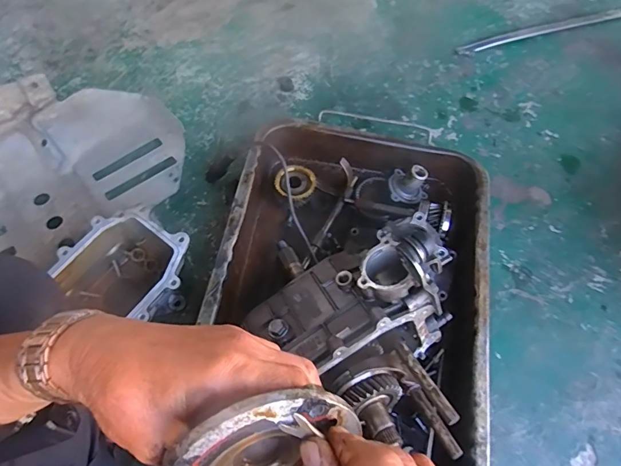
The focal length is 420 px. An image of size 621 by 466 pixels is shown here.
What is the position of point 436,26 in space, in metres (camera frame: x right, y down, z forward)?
(0.320, -0.525, 1.068)

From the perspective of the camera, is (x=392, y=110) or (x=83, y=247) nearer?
(x=83, y=247)

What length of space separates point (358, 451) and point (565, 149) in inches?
35.80

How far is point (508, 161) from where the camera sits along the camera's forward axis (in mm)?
895

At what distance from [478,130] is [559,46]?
35.4 cm

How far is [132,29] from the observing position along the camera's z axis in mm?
1014

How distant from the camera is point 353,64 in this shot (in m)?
1.003

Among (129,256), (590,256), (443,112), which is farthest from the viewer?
(443,112)

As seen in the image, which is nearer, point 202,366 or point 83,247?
point 202,366

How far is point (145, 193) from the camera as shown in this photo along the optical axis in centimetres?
81.1

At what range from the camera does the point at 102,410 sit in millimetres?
218

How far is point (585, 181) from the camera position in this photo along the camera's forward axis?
860mm

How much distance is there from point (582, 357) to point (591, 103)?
0.577 metres

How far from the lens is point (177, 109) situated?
0.927 meters

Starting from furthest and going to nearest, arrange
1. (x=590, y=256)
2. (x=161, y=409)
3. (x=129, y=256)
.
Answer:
(x=590, y=256)
(x=129, y=256)
(x=161, y=409)

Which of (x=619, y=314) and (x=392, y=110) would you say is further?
(x=392, y=110)

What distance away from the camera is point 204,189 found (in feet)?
2.686

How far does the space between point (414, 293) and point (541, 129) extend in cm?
62.7

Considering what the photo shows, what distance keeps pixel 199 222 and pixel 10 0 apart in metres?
0.818

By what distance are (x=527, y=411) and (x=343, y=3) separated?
1.017 meters

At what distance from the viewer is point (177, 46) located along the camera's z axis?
1.005m

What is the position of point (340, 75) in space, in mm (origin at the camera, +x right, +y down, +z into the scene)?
(71, -368, 983)

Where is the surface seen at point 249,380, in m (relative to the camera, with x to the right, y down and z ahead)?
(-0.032, 0.078, 0.222)
